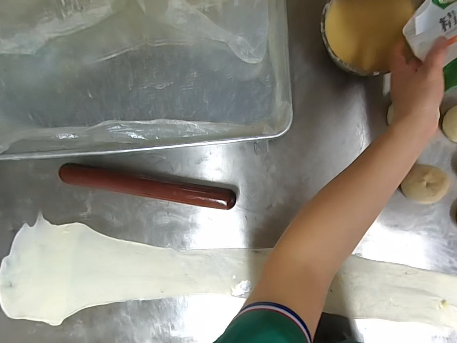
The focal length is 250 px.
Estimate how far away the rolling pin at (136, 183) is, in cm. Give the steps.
Edge pixels: (58, 170), (235, 201)
Physical span ≈ 33.2 cm
Span in the image = √((235 - 58)² + (201 - 170)²) = 180 px
Depth = focal length · physical span / span in the image = 250 · 33.2 / 180 = 46.1 cm
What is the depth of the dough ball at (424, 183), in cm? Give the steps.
Edge pixels: (400, 184), (449, 184)
Physical span ≈ 8.6 cm
Span in the image = 449 - 400 = 49 px
Depth = focal length · physical span / span in the image = 250 · 8.6 / 49 = 43.9 cm
